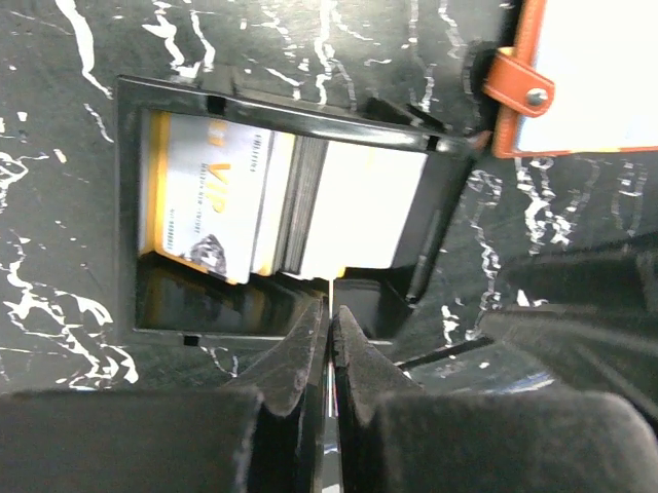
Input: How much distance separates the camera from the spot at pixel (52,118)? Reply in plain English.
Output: From the look of it, the spot at pixel (52,118) is 224 mm from the camera.
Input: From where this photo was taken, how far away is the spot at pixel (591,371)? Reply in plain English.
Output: From the look of it, the spot at pixel (591,371) is 160 mm from the camera.
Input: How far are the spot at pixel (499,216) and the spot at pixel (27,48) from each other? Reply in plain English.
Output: distance from the spot at pixel (499,216) to the spot at pixel (27,48) is roughly 289 mm
